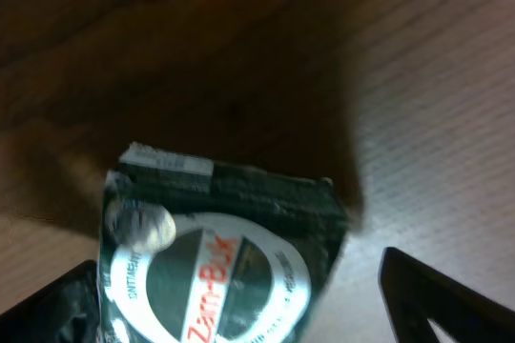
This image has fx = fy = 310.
I'd like the distance from the camera to the green packet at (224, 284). Measure in centimetres.

8.3 centimetres

